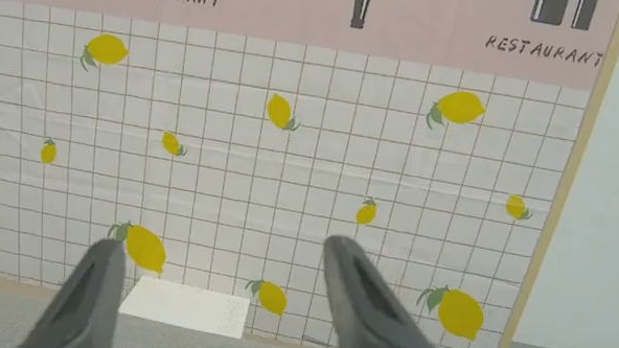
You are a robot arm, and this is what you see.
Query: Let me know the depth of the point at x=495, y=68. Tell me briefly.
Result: 886mm.
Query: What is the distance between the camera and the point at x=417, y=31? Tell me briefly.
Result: Roughly 870mm from the viewpoint.
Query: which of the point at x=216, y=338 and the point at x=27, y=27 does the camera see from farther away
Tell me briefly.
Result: The point at x=27, y=27 sits farther back.
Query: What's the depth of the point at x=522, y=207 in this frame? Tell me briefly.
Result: Looks like 937mm.
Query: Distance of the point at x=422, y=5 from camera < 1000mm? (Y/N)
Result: Y.
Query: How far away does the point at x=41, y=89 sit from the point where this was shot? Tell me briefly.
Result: I'd estimate 871mm.
